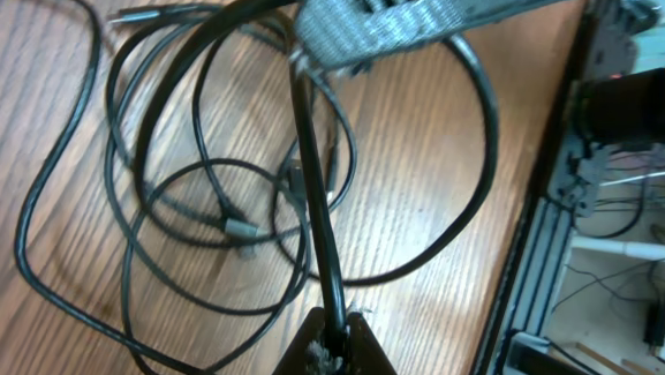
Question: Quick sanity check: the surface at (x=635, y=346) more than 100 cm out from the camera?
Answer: Yes

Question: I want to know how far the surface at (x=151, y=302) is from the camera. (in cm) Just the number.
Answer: 25

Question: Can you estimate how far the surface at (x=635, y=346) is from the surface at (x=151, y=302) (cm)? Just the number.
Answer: 247

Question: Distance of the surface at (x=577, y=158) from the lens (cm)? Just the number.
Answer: 36

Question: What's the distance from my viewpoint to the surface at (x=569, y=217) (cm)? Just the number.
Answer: 37

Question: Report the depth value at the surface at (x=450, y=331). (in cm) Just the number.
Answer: 34

